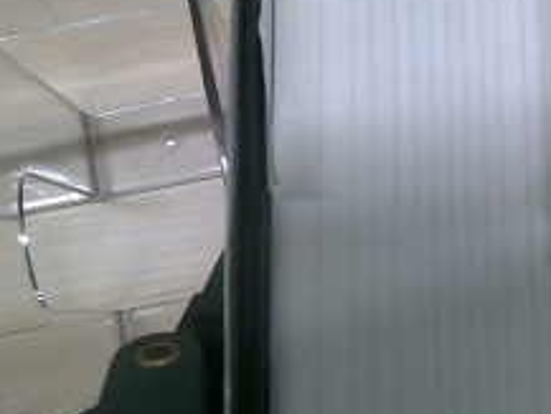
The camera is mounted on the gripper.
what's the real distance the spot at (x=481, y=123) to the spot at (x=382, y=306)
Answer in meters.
Approximately 0.024 m
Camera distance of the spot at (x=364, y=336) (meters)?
Approximately 0.062 m
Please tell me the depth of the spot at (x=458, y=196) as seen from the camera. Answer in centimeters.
Approximately 6.2 cm
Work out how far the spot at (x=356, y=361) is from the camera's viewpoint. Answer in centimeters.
Approximately 6.2 cm
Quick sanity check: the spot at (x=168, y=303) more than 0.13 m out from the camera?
Yes
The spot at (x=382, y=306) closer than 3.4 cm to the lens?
No
